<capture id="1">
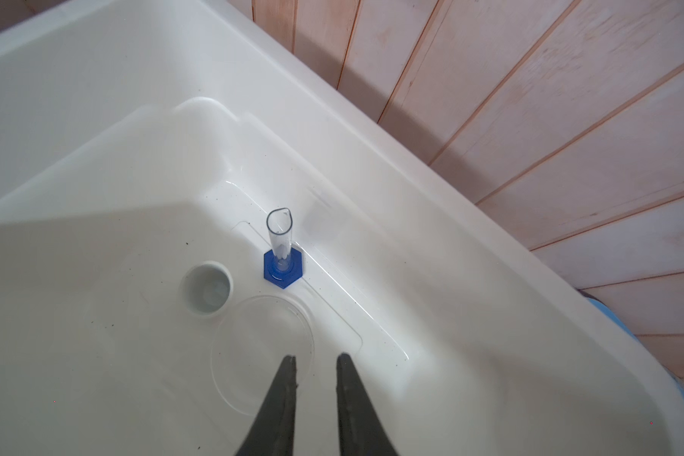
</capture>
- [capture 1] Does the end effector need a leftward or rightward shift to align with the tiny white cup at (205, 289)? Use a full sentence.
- With respect to the fingers, the tiny white cup at (205, 289) is located on the left.
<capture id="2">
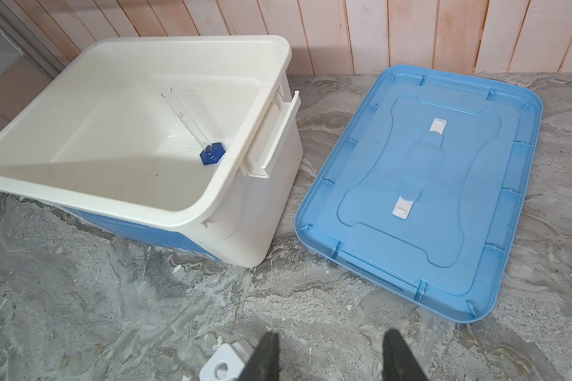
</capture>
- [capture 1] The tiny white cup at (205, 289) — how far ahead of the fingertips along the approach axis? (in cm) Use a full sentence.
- Along the gripper's pointing direction, the tiny white cup at (205, 289) lies ahead of the fingertips by 11.4 centimetres.
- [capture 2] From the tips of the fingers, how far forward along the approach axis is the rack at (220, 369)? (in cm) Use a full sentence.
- Along the tool axis, the rack at (220, 369) sits beyond the tool tip by 12.6 centimetres.
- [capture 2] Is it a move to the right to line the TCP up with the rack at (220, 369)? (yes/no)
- no
